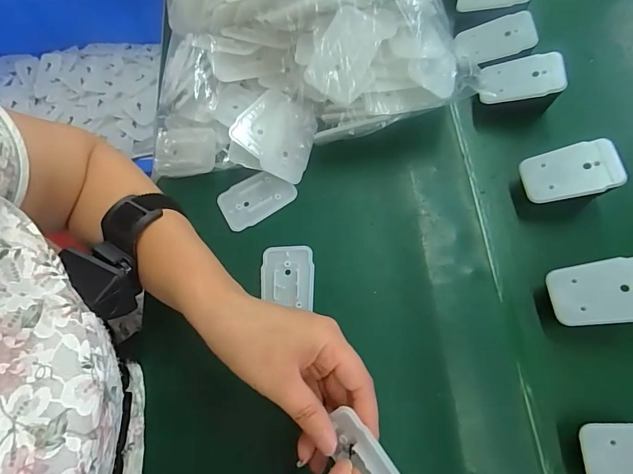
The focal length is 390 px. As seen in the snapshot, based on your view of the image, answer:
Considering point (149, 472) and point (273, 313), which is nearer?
point (273, 313)

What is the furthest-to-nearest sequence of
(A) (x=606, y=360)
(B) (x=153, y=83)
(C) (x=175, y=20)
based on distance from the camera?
(B) (x=153, y=83)
(C) (x=175, y=20)
(A) (x=606, y=360)

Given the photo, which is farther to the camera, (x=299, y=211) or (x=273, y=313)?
(x=299, y=211)

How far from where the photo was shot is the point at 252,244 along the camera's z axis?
1.155 ft

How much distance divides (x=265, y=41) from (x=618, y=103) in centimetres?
32.7

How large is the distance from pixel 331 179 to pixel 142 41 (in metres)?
0.59

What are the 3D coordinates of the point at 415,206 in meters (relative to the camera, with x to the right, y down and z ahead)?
(0.086, -0.026, 0.343)

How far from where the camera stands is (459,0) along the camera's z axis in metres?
0.40

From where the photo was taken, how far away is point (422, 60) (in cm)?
31.6

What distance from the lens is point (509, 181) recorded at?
0.35m

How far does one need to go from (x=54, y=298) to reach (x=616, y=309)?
1.140ft

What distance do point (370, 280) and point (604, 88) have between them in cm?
28.7

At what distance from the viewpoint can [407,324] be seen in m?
0.31

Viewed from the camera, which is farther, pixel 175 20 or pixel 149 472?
pixel 175 20

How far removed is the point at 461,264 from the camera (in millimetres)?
322

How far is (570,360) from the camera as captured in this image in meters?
0.30

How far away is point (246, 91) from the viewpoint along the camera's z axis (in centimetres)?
38.2

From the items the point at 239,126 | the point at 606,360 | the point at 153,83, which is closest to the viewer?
the point at 606,360

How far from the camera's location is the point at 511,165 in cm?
35.5

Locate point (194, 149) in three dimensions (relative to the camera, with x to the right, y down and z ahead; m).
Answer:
(-0.115, -0.083, 0.371)

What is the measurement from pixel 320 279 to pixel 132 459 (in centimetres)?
19.4

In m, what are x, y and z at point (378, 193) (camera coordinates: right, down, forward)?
(0.056, -0.040, 0.354)

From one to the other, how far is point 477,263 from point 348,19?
0.22m
